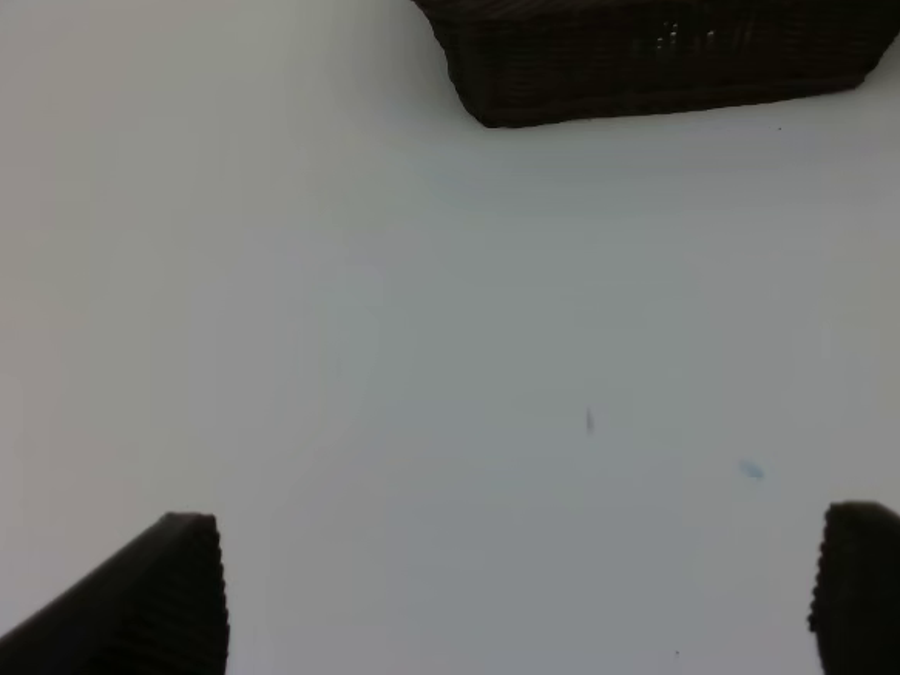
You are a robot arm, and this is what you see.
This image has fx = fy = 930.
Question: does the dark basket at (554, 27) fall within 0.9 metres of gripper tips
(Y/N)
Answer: Y

